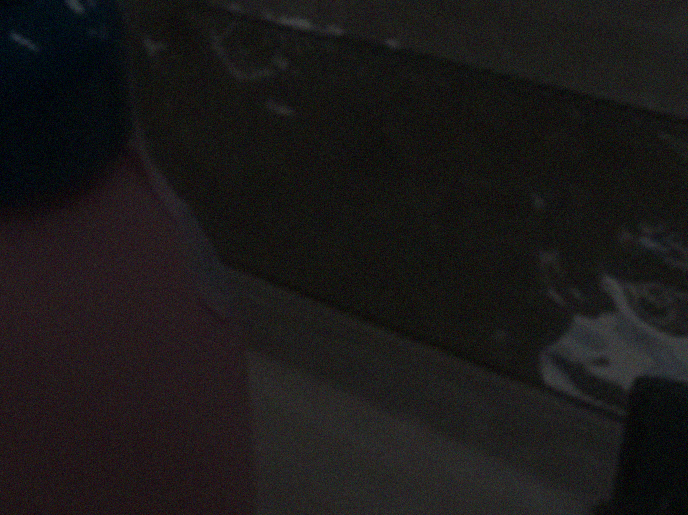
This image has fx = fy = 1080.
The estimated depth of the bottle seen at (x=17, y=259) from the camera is 0.127 metres.
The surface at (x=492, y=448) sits 0.255 metres from the camera.
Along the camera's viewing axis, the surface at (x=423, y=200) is 0.257 metres out.
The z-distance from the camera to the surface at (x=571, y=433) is 0.261 metres.
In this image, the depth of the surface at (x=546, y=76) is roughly 0.398 metres.
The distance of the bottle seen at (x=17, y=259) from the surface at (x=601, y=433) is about 0.171 metres.
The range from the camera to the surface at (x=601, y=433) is 0.262 metres.
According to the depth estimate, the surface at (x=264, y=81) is 0.261 metres from the camera.
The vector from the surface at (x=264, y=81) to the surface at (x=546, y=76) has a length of 0.163 metres.
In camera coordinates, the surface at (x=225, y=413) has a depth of 0.147 metres.
